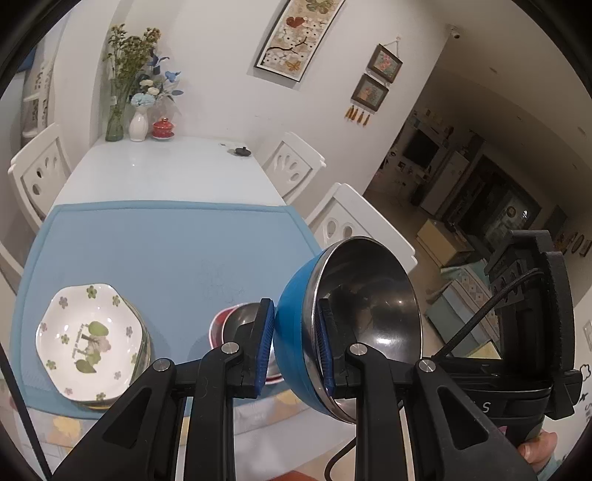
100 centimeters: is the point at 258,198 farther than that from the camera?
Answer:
Nope.
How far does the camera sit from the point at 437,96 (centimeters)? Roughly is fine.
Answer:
274
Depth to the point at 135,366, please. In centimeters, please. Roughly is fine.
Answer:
21
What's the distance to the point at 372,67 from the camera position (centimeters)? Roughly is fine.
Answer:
98
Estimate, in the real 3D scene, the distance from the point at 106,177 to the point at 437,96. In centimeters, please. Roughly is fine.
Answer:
453
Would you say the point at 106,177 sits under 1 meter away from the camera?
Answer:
Yep.
